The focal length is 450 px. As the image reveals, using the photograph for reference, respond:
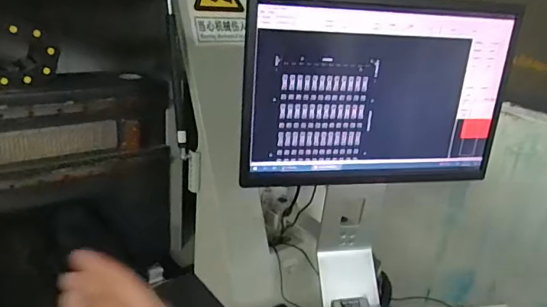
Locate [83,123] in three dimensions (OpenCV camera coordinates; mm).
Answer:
(-474, -75, 1116)

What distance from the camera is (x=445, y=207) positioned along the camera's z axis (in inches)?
64.53

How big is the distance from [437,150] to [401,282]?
3.935ft

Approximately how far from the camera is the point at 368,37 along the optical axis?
668 mm

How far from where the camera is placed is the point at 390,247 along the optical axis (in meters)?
1.849

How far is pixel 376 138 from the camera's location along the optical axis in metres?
0.722

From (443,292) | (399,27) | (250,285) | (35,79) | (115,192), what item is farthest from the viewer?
(443,292)

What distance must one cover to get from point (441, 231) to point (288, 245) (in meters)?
0.846

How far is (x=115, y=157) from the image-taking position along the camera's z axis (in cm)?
120.2

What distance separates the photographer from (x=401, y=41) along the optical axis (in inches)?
26.88

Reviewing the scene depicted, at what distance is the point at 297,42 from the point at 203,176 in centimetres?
40.8

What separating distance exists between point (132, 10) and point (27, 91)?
811 millimetres

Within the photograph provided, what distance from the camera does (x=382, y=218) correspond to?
184.5cm

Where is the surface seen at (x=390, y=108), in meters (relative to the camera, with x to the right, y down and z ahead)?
(0.182, -0.071, 0.710)

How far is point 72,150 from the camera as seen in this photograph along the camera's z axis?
1.123 meters

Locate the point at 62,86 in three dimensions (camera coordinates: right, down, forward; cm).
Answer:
(-49.2, -15.5, 104.4)

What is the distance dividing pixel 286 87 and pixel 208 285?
0.537m

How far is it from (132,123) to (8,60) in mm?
318

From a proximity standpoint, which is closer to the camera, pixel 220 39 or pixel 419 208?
pixel 220 39

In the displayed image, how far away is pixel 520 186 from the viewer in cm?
143.3

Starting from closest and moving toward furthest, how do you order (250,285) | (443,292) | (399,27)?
(399,27)
(250,285)
(443,292)

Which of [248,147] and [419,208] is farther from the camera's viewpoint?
[419,208]

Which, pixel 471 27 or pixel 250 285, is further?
pixel 250 285
